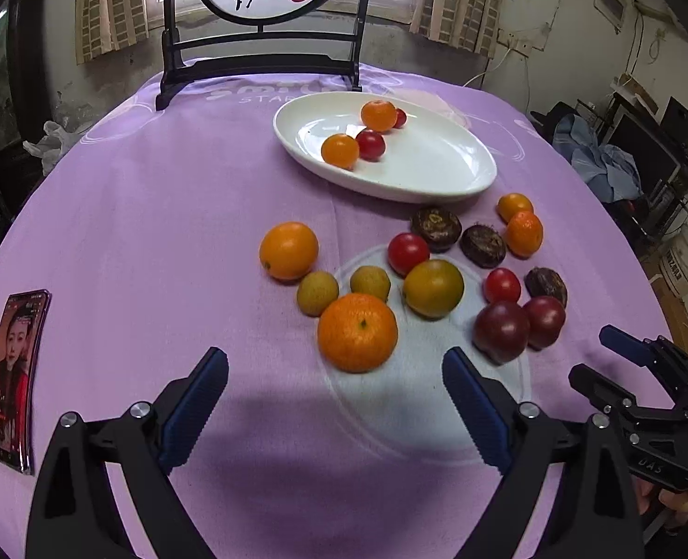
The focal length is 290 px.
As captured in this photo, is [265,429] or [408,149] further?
[408,149]

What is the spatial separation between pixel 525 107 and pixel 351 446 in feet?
5.021

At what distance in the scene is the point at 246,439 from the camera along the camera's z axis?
13.1 cm

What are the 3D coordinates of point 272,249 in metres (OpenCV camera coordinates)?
(-0.044, -0.018, 0.173)

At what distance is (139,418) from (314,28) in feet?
3.879

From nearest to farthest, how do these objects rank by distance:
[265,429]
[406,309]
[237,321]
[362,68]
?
[265,429] → [237,321] → [406,309] → [362,68]

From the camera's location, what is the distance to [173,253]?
0.625 feet

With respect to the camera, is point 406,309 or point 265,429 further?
point 406,309

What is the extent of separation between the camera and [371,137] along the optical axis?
26.4 centimetres

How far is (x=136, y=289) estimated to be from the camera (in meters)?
0.169

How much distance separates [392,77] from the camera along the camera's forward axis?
0.495m

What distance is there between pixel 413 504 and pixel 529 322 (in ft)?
0.473

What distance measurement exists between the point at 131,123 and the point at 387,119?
38.4 cm

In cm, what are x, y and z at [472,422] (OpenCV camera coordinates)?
(4.4, 4.9, 8.2)

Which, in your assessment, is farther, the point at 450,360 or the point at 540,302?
the point at 540,302

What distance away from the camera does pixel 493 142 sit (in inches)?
14.97

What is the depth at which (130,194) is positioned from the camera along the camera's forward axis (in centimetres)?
21.8

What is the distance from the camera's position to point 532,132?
45.6cm

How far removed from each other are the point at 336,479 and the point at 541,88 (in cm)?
159.3

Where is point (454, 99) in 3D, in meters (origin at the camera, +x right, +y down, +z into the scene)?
(0.227, -0.361, 0.465)

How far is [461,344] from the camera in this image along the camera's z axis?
182 mm

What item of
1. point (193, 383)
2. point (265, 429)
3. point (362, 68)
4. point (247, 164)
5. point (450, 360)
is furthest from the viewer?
point (362, 68)

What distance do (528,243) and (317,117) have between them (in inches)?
11.34
